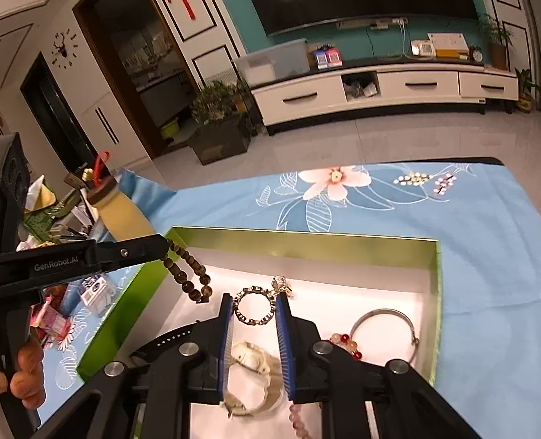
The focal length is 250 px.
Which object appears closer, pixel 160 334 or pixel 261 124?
pixel 160 334

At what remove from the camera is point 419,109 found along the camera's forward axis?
4.583ft

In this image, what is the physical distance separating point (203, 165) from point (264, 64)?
853 mm

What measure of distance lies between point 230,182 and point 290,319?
0.382 meters

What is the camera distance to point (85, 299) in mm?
304

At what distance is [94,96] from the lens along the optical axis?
198.9 centimetres

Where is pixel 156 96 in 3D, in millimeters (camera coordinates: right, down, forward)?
(-1415, -1599, 2709)

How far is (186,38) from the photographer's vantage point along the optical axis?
1.547 m

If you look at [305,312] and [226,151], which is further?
[226,151]

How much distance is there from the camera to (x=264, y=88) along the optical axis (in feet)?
4.960

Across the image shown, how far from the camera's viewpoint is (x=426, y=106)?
4.478 ft

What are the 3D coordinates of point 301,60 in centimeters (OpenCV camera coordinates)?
(20.9, -101.9, 137.4)

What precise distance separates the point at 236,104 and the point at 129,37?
2921 millimetres

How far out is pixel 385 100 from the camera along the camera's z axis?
1.406 metres

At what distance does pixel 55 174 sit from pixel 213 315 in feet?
12.818

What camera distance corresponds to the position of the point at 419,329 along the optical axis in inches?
6.66

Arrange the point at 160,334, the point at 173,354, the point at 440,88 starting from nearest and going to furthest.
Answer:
1. the point at 173,354
2. the point at 160,334
3. the point at 440,88

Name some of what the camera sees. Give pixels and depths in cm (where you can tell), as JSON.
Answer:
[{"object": "string", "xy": [189, 275]}, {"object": "small glittering gold trinket", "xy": [280, 283], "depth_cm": 24.1}, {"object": "plain silver bangle", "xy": [385, 330]}, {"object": "white floor", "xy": [508, 131]}, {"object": "black strap", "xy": [167, 338], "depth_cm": 22.6}, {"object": "metal clasp", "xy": [256, 370], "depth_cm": 16.3}]
